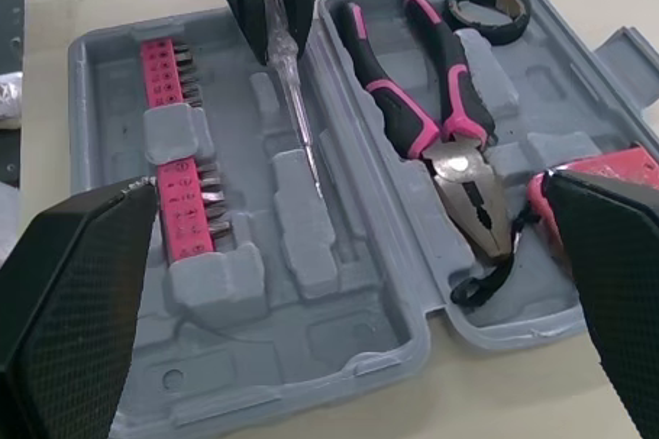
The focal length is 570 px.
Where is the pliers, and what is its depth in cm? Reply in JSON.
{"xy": [449, 147], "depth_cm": 24.4}
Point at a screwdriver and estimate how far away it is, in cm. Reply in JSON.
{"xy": [283, 47], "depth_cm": 24.2}
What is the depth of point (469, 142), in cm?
24.6
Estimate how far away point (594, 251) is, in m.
0.084
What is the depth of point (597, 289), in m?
0.084
